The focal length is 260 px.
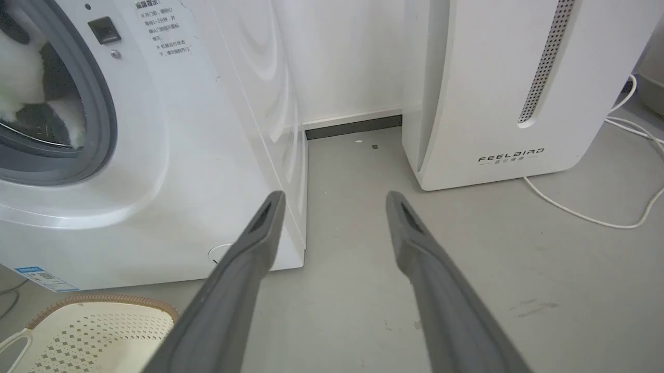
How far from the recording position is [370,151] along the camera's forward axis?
836 mm

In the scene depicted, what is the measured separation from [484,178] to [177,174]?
25.58 inches

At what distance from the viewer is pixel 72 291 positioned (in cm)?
60.4

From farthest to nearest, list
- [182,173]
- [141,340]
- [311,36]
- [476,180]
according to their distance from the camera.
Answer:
[311,36], [476,180], [141,340], [182,173]

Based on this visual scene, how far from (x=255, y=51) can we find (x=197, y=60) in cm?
18.7

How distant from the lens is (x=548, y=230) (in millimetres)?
532

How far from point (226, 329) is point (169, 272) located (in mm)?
575

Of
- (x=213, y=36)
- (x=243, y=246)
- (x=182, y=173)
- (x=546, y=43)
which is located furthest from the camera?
(x=546, y=43)

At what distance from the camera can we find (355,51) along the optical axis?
2.402 ft

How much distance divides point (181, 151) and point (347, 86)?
0.605m

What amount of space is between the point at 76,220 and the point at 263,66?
41.3 cm

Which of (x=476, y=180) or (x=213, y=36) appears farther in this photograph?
(x=476, y=180)

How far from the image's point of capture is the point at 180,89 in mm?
265

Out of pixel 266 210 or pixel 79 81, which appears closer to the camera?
pixel 266 210

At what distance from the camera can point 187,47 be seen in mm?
238

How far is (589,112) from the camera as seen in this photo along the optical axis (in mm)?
489

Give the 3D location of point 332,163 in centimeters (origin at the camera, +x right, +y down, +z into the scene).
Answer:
(0.7, -6.7, 82.7)

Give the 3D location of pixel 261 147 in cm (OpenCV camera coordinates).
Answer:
(-9.8, -5.1, 36.1)

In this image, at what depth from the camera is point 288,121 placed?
589mm

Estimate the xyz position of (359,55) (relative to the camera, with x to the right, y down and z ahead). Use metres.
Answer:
(0.085, -0.375, 0.742)

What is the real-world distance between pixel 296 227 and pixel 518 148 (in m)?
0.511

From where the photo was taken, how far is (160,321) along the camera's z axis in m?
0.409
